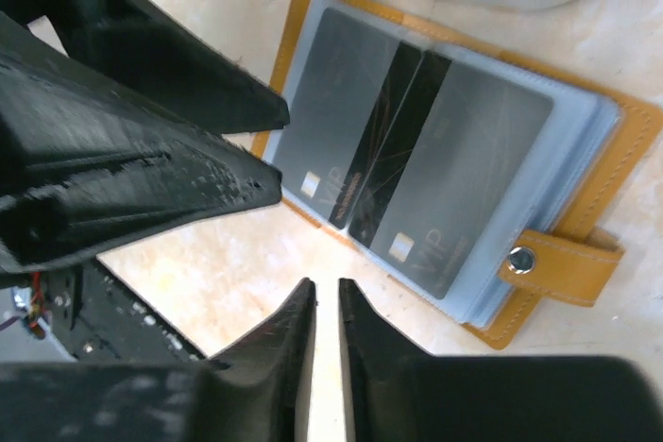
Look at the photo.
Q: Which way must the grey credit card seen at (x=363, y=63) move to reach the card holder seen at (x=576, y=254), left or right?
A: right
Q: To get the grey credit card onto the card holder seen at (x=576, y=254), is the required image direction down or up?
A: down
